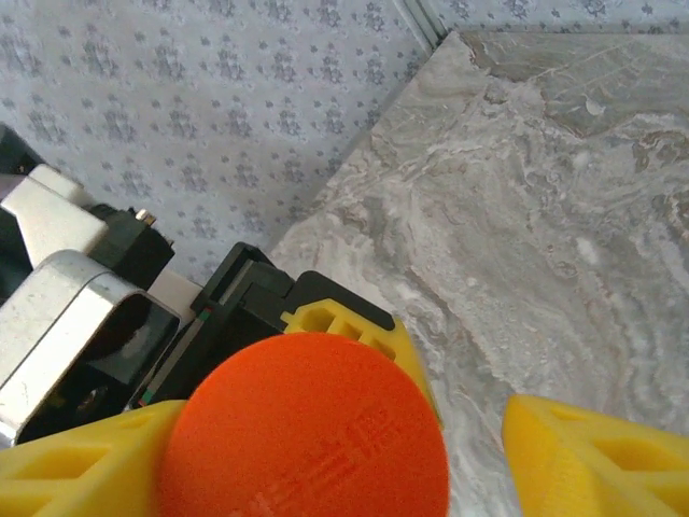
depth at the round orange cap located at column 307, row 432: 7.6 centimeters
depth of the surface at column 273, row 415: 7.6 centimeters
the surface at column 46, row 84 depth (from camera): 54.3 centimeters
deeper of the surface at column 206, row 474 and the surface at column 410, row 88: the surface at column 410, row 88
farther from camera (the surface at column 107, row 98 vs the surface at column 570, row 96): the surface at column 107, row 98
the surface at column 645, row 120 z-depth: 41.6 centimeters
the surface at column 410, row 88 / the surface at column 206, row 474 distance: 72.6 centimeters
